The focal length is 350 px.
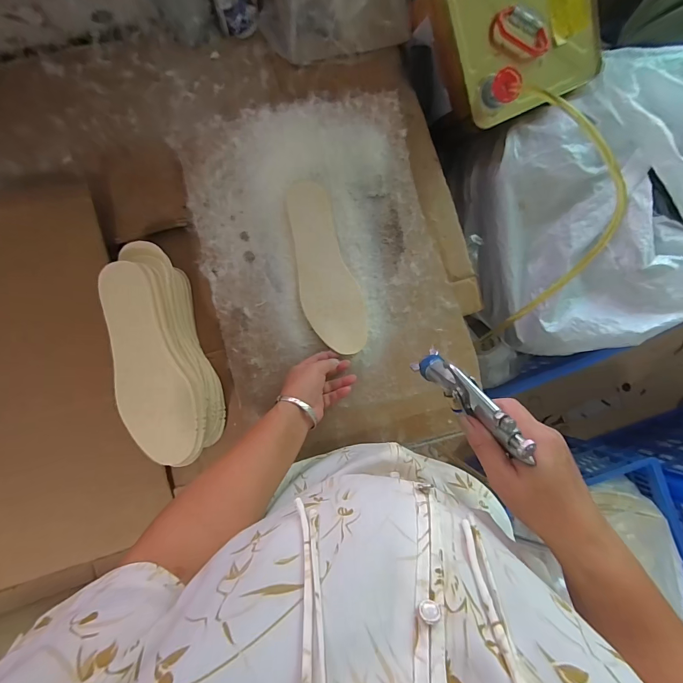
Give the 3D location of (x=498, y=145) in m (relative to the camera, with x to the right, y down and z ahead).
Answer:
(0.280, -0.350, 0.628)

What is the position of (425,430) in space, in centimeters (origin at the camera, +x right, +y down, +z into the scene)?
(13.4, 14.2, 56.0)

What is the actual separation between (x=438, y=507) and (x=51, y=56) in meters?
0.855

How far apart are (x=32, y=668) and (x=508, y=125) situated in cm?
83.3

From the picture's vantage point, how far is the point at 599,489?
86.9cm

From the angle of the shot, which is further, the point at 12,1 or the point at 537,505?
the point at 12,1

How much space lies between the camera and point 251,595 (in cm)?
19.9

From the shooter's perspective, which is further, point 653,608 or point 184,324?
point 184,324

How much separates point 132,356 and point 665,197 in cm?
84.1

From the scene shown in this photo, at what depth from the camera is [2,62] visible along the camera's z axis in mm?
575

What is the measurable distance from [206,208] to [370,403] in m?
0.393

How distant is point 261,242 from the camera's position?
54.3 cm

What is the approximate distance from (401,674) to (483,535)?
10.1cm

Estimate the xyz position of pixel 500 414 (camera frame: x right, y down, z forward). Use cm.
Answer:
(12.2, 5.6, 26.9)

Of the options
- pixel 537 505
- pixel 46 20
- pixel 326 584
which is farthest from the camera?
pixel 46 20

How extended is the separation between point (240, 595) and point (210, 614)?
0.017 m

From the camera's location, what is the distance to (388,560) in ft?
0.741

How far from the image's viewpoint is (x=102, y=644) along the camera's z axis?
207 millimetres

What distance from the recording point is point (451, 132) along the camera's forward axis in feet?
2.505

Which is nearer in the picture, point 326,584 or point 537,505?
point 326,584

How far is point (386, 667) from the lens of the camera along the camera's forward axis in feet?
0.619

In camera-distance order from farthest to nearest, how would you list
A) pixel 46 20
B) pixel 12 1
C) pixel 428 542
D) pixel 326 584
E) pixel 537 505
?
pixel 46 20 → pixel 12 1 → pixel 537 505 → pixel 428 542 → pixel 326 584

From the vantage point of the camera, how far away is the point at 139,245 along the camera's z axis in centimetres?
47.6
